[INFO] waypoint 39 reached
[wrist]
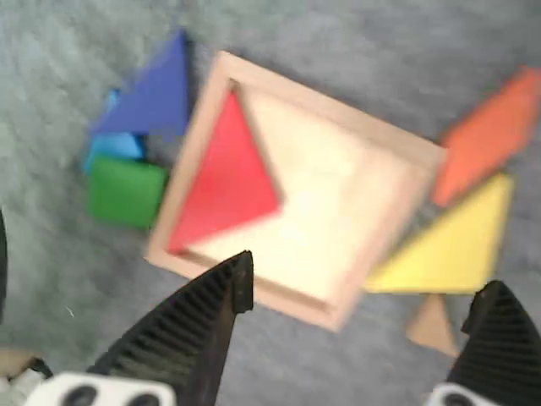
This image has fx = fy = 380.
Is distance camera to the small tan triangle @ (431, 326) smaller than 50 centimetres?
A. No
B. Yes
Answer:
B.
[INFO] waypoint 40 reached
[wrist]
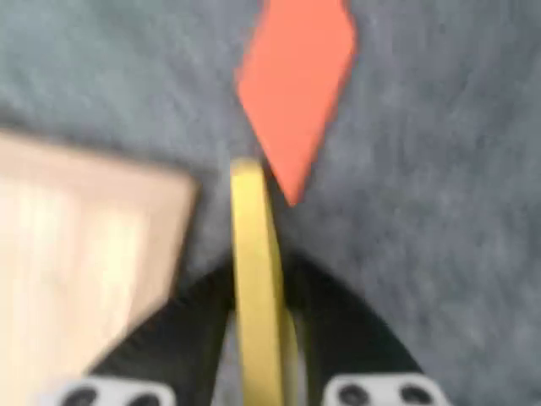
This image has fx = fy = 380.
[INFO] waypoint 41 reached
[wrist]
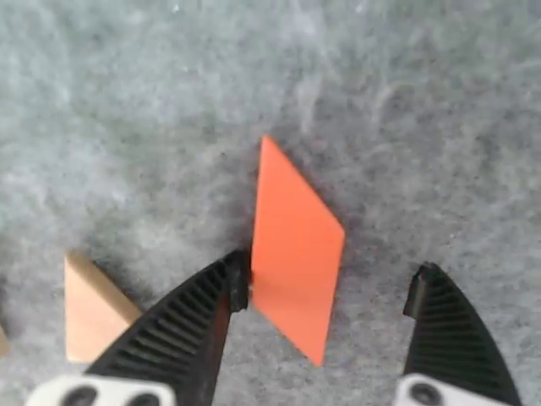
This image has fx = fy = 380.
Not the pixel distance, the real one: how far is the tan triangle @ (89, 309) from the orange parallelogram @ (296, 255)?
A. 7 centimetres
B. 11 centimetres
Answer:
A.
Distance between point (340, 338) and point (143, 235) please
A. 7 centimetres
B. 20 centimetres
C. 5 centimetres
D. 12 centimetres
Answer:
A.
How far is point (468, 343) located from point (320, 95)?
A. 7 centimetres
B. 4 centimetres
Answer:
A.
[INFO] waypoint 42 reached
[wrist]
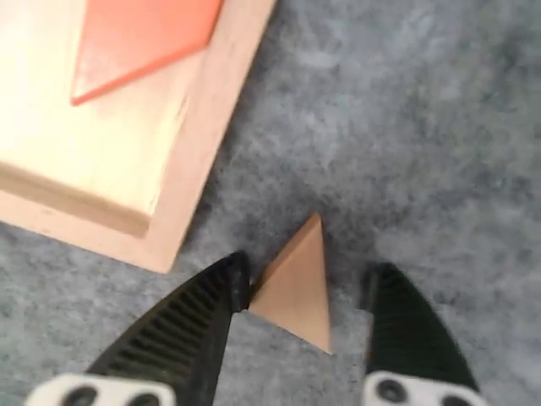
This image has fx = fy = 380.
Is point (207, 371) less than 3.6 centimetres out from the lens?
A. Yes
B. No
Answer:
B.
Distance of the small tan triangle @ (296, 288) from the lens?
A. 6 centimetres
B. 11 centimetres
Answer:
B.
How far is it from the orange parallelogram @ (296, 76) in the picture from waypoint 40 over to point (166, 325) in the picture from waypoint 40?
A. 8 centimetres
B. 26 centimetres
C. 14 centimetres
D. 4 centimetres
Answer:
A.
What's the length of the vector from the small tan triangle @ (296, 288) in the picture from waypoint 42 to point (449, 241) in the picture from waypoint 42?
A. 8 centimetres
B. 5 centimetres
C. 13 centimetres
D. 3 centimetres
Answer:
B.
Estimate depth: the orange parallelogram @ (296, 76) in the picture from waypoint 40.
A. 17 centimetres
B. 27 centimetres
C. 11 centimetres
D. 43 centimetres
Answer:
C.
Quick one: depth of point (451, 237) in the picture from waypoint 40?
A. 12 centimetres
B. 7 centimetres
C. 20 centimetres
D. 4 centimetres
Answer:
A.
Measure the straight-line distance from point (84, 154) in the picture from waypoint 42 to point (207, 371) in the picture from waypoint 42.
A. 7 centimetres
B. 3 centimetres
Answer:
A.
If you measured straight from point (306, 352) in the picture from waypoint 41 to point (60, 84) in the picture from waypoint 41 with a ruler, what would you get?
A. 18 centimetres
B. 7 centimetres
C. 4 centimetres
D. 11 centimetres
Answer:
D.
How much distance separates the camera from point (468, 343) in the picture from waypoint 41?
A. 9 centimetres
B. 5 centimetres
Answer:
A.
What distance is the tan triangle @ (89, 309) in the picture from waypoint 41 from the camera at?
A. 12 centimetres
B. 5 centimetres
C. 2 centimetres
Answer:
A.
